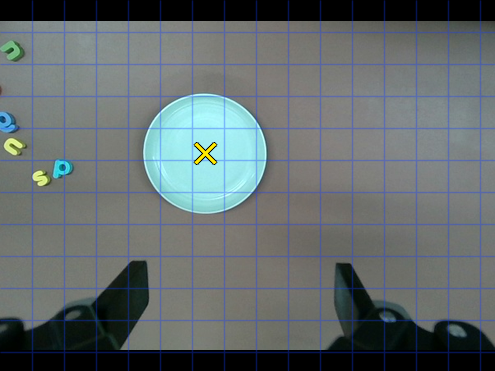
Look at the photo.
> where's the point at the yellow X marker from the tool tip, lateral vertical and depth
8.7cm to the left, 1.7cm up and 38.2cm forward
